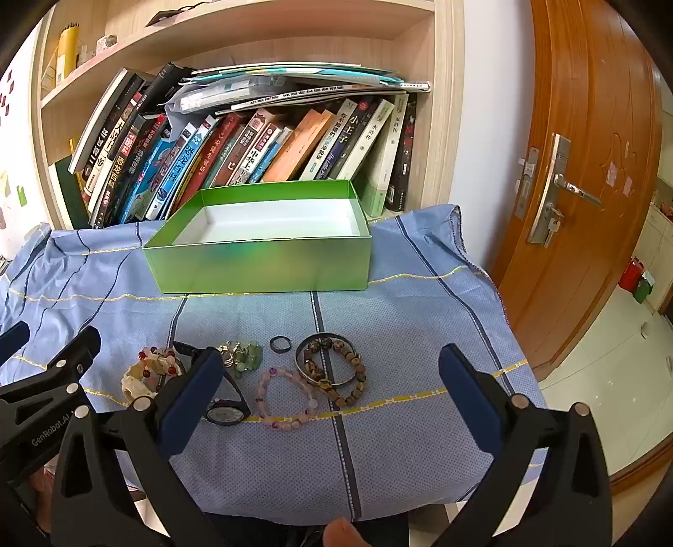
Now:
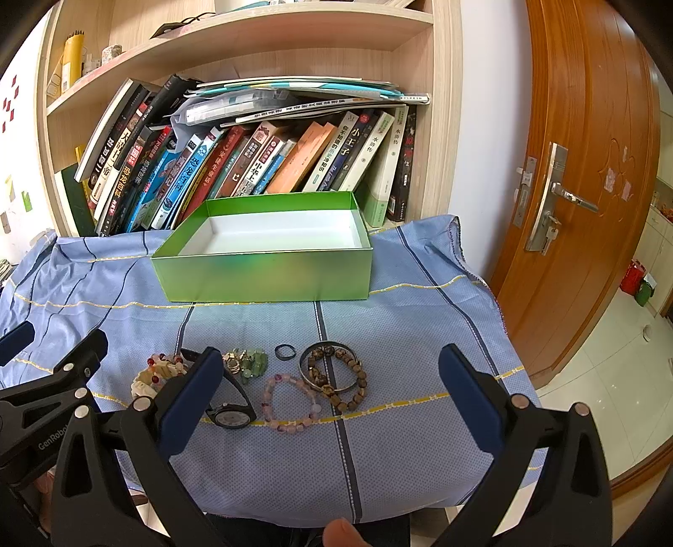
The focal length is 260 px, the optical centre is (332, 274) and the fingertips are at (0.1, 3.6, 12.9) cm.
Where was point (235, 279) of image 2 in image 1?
[229, 269]
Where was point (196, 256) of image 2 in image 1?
[189, 246]
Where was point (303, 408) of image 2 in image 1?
[298, 403]
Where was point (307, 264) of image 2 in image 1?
[304, 253]
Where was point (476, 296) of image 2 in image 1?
[478, 288]
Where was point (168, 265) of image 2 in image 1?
[160, 255]
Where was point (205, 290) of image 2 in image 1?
[199, 280]
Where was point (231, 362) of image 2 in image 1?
[225, 355]
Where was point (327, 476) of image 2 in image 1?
[324, 475]
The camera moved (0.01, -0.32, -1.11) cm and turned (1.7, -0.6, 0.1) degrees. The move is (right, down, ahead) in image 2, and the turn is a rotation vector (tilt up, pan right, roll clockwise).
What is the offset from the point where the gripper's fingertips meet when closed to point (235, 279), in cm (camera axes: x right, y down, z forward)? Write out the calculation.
Match in image 1: (229, 269)
Lens distortion: small
Without the rotation = (229, 269) rotated by (-1.7, 0.6, -0.1) degrees = (232, 277)
Shift in x = 232 - 235 = -3 px, too small to triangulate
Estimated depth: about 28.7 cm
Right of the camera: about -11.3 cm
Down from the camera: about 0.6 cm
Offset = (right, down, depth) - fingertips = (-11.3, 0.6, 28.7) - (0.1, 3.6, 12.9) = (-11.4, -3.0, 15.8) cm
Between the fingers? no
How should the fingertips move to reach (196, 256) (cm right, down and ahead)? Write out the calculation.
Match in image 1: (189, 246)
Lens distortion: too large to triangulate
Estimated depth: about 26.5 cm
Right of the camera: about -15.5 cm
Down from the camera: about -2.0 cm
Offset = (right, down, depth) - fingertips = (-15.5, -2.0, 26.5) - (0.1, 3.6, 12.9) = (-15.6, -5.6, 13.6) cm
Between the fingers? no
